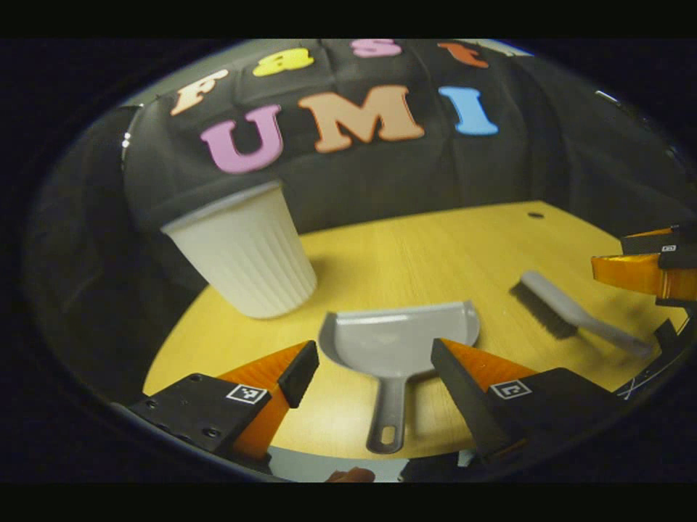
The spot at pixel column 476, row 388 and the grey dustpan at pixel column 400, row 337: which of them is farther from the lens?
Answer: grey dustpan at pixel column 400, row 337
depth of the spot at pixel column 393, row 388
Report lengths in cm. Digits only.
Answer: 19.0
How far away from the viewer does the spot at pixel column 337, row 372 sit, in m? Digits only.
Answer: 0.250
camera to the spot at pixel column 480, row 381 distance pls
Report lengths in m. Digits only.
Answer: 0.077
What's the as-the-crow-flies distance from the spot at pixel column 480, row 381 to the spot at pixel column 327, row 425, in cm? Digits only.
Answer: 19.1
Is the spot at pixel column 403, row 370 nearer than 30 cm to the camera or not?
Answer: Yes.
